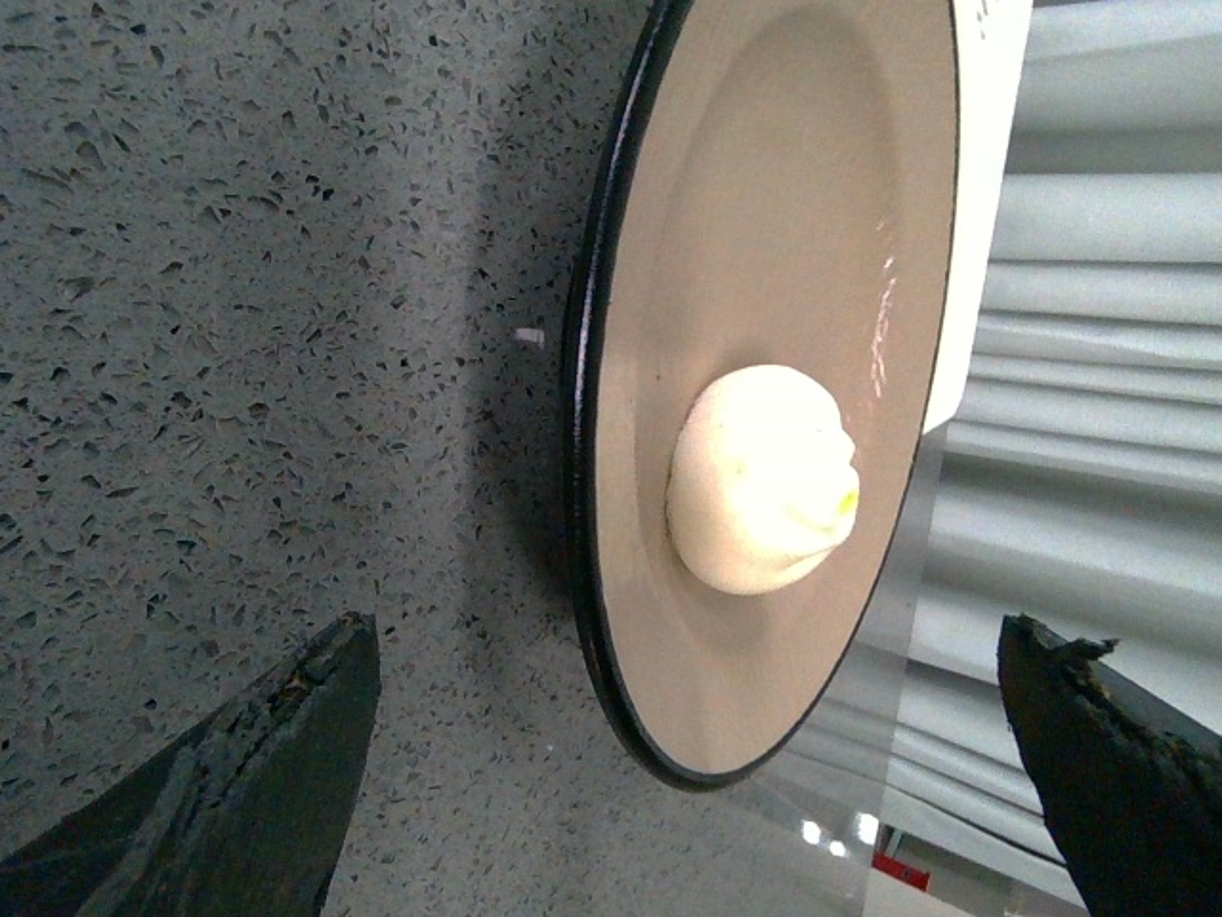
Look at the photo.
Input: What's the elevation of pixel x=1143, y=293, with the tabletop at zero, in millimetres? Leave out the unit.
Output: 108
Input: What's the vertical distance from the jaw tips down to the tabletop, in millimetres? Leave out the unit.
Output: 69
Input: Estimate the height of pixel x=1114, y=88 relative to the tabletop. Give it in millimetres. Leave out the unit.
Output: 64
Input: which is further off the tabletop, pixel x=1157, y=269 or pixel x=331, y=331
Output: pixel x=1157, y=269
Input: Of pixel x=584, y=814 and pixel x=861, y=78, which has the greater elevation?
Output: pixel x=861, y=78
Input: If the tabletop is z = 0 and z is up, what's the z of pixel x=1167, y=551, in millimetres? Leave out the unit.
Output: 158
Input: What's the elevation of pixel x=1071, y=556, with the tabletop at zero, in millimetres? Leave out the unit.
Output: 101
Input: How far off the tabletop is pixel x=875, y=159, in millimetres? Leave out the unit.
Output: 35
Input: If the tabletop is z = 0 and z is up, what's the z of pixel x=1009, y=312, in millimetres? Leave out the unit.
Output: 25
